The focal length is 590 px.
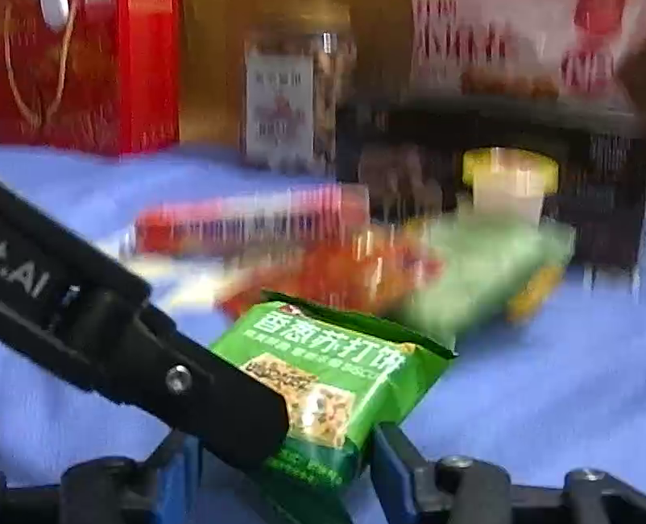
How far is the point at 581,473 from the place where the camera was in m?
0.088

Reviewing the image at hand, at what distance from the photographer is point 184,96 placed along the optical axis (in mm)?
646

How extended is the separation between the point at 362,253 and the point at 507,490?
0.191 meters

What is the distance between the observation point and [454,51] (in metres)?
0.468

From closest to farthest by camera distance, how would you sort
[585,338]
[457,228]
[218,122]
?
[585,338], [457,228], [218,122]

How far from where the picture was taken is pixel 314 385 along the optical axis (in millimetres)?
137

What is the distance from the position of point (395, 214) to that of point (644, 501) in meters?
0.314

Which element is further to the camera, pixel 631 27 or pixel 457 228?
pixel 631 27

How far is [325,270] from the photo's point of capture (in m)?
0.262

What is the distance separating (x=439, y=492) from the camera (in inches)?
3.72

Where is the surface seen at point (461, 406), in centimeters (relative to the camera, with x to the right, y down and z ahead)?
(4.7, 4.8, 19.3)

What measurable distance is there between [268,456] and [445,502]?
0.130 ft

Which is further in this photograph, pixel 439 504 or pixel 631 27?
pixel 631 27

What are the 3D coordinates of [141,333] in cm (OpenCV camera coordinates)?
(-3.1, 1.2, 9.8)

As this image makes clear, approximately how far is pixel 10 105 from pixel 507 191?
549 millimetres

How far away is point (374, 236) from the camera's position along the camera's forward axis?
0.291m

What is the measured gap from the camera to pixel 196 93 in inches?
25.18

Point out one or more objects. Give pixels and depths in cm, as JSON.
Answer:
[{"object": "red gift box", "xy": [86, 59], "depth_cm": 52.9}, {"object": "white-and-red bag", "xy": [525, 10], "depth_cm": 43.2}, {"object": "yellow-lidded cup", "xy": [509, 179], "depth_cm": 26.6}]
